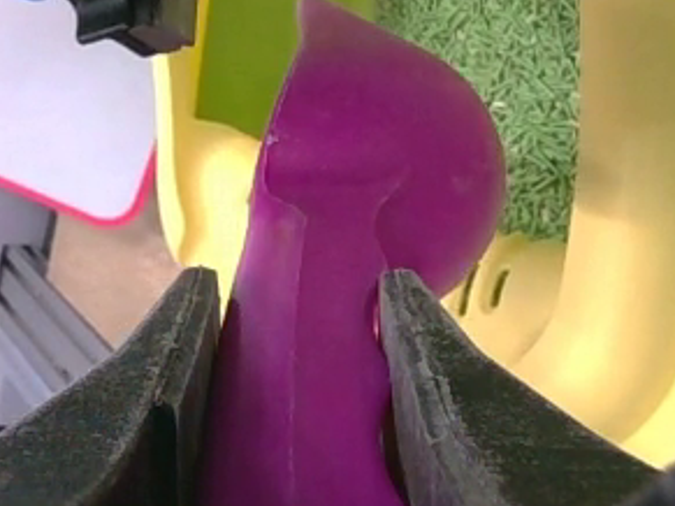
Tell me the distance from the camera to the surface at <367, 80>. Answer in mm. Roughly 184 mm
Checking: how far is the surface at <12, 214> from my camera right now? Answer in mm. Roughly 793 mm
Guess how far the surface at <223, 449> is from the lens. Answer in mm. Roughly 113 mm
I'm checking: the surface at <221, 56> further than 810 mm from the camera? No
